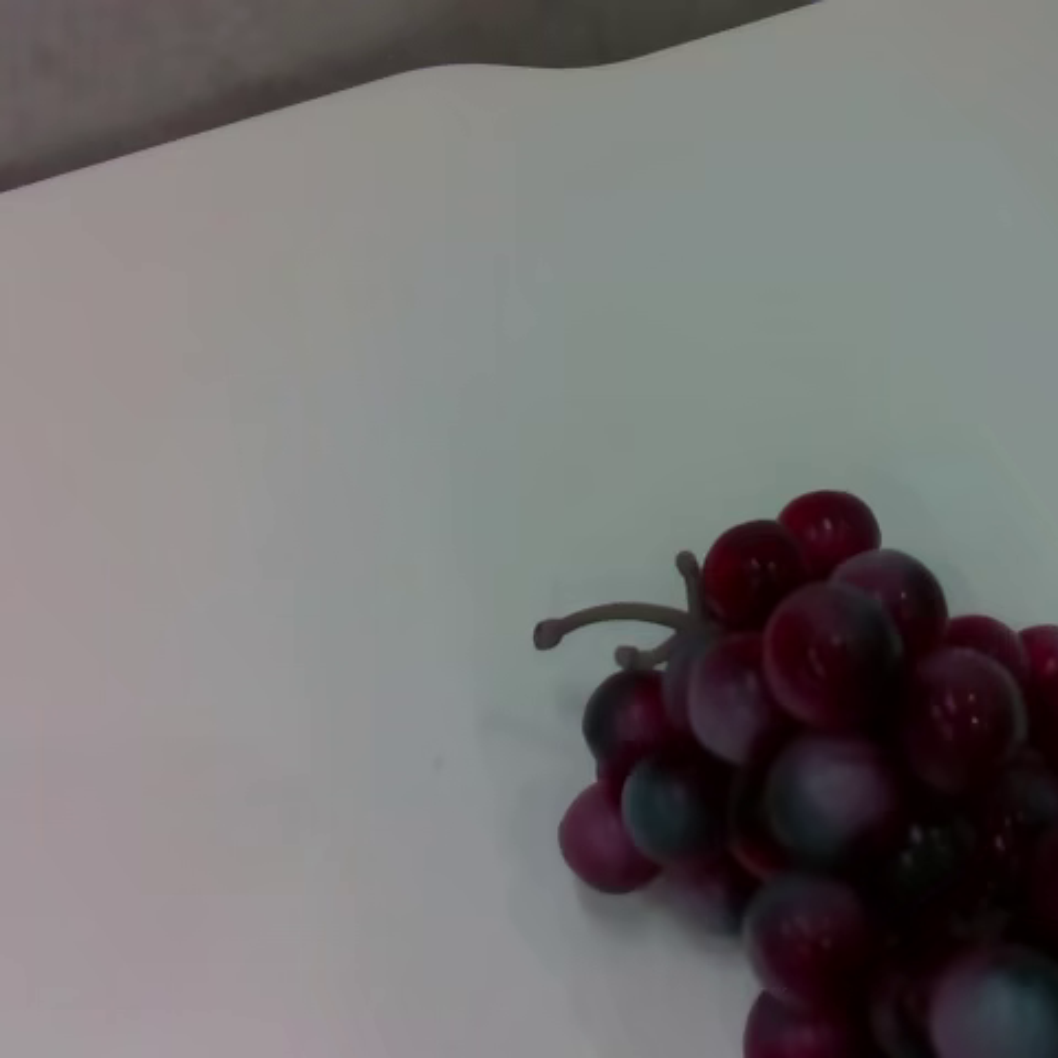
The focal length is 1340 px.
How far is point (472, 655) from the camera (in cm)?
26.4
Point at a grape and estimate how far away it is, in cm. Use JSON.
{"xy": [893, 807], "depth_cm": 18.9}
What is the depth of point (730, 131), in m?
0.329
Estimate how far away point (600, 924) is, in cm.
23.5
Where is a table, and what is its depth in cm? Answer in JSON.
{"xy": [333, 397], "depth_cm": 30.0}
